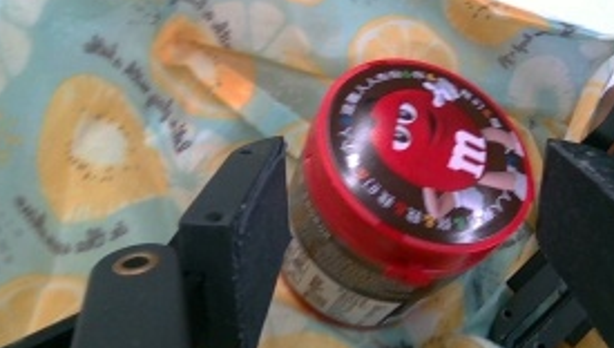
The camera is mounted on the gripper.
depth diff the point at 570,54 - the point at 25,297 - 5.9cm
the point at 367,262/the point at 137,81 closer to camera - The point at 367,262
depth to the lid at 418,161 - 12.4cm
distance from camera to the point at 403,76 - 14.1cm
the point at 376,30 camera depth - 18.0cm
the point at 543,88 depth from viewpoint - 19.6cm
measured distance the lid at 418,161 to the point at 403,76 - 3.0cm
